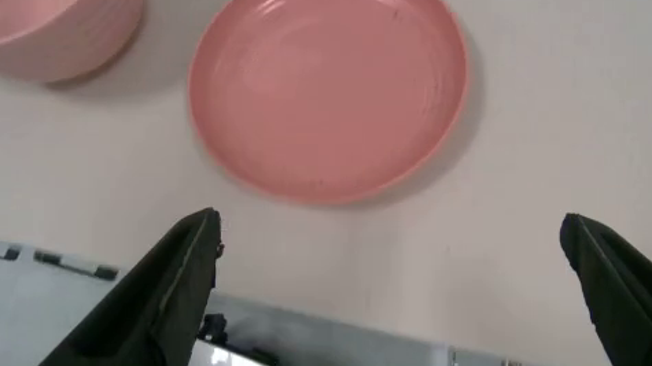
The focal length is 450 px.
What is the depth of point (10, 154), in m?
0.309
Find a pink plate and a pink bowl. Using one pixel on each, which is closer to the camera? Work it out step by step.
Pink plate: at (327, 77), depth ~ 31.0 cm
Pink bowl: at (37, 36), depth ~ 24.9 cm
Comparison: 24.9 < 31.0
Closer: pink bowl
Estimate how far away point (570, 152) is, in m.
0.287
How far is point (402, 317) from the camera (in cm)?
25.8
